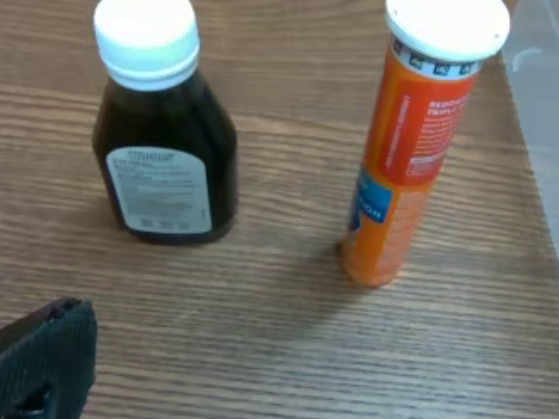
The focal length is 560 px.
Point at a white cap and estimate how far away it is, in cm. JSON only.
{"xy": [145, 22], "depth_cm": 16.5}
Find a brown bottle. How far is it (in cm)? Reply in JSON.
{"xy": [164, 132], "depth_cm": 18.6}
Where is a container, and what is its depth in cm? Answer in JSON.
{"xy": [449, 21], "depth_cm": 14.3}
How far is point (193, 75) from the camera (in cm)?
18.5
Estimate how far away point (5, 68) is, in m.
0.29
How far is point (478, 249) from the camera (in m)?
0.26
